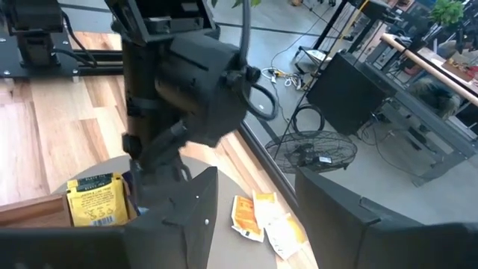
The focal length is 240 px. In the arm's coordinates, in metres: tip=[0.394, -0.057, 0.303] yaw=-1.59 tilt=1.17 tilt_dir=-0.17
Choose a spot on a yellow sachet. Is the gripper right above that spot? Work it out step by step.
Yellow sachet: pixel (95, 199)
Spot straight below the gripper: below the image
Error right in the image ≈ -0.124 m
Error up in the image ≈ 0.111 m
Image right, in the arm's axes = (cos(yaw), sin(yaw)) = (cos(-1.59), sin(-1.59)) = (-0.019, -1.000)
Image up, in the arm's axes = (-sin(yaw), cos(yaw)) = (1.000, -0.019)
Move = error right × image right + error up × image up = -0.124 × (-0.019, -1.000) + 0.111 × (1.000, -0.019) = (0.113, 0.122) m
Goal = tip + move = (0.394, -0.057) + (0.113, 0.122) = (0.507, 0.065) m
Distance to move = √(0.113² + 0.122²) = 0.166 m
Lined up (within 0.02 m)? 0.166 ≥ 0.02, so no
